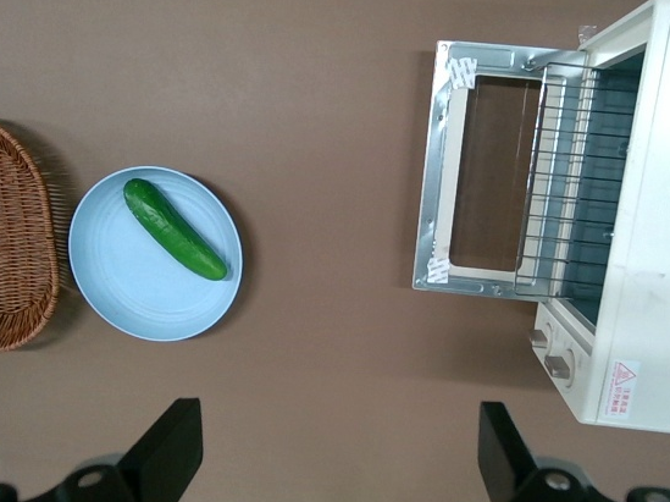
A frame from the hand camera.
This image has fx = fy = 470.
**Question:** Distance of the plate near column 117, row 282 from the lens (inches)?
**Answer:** 24.3 inches

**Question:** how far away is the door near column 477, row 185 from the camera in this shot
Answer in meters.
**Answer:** 0.587 meters

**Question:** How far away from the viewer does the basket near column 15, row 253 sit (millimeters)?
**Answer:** 618 millimeters

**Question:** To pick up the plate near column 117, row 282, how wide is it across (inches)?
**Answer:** 8.9 inches

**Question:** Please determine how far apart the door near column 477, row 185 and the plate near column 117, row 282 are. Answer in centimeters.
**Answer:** 48.5 centimeters

